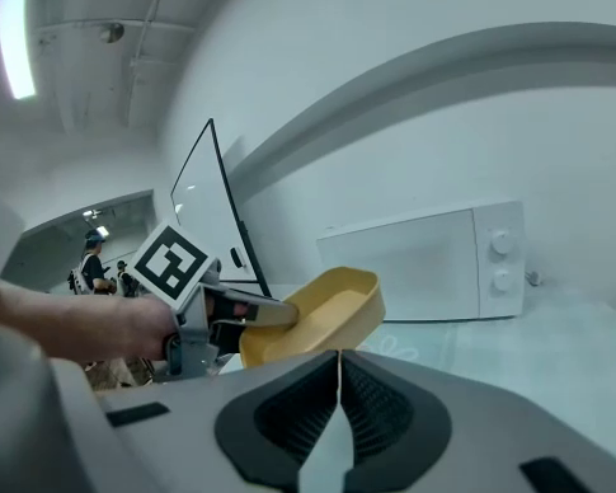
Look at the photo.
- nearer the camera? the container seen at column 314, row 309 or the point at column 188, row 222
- The container seen at column 314, row 309 is nearer.
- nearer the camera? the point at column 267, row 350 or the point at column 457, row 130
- The point at column 267, row 350 is nearer.
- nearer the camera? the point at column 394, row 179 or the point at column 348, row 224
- The point at column 394, row 179 is nearer.
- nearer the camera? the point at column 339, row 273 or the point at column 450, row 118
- The point at column 339, row 273 is nearer.
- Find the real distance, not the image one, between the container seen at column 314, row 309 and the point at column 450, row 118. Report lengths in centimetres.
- The distance is about 73.8 centimeters.
